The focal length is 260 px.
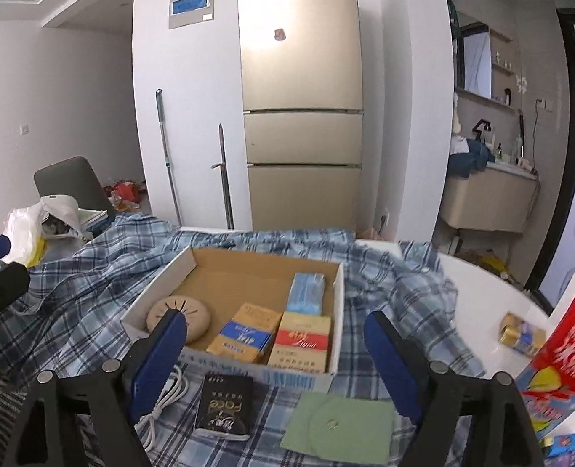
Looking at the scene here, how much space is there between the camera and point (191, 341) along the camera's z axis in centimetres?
26.4

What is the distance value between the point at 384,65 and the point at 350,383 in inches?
66.80

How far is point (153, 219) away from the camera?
516 millimetres

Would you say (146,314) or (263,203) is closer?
(146,314)

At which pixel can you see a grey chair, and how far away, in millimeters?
(67,181), 757 millimeters

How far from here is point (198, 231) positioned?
52.9 centimetres

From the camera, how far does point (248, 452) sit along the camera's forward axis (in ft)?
0.528

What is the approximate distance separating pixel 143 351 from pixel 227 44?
5.708 feet

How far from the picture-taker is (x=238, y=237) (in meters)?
0.481

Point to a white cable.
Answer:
(173,391)

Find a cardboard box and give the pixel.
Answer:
[160, 286]

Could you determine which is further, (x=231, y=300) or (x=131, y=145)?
(x=131, y=145)

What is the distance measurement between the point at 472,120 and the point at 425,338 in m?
1.810

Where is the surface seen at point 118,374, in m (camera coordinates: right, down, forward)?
(-0.052, 0.044, 0.059)

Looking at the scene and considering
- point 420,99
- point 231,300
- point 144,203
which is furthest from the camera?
point 144,203

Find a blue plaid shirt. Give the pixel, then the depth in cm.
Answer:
[84,282], 33.4 cm

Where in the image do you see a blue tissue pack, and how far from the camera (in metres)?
(307, 293), 0.315 metres

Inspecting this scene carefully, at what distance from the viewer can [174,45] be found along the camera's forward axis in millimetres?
1256

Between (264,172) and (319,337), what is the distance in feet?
3.244

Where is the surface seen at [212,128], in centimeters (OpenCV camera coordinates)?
(-47.8, -68.9, 154.0)

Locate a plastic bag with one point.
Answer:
(27,232)

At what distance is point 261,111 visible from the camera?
1.028 meters

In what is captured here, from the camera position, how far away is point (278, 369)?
0.678ft
